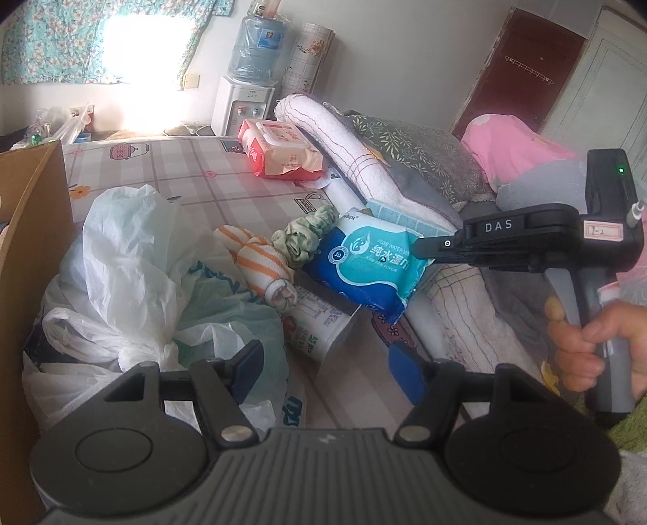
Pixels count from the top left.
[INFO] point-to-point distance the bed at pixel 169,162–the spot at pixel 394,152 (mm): 396
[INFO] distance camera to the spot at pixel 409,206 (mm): 420
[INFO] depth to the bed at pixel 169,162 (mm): 425
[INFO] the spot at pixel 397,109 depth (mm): 2079
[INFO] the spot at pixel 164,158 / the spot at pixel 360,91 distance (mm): 1862
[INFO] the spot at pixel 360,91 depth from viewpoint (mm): 1841
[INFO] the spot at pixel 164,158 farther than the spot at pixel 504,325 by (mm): 84
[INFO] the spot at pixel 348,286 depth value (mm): 283
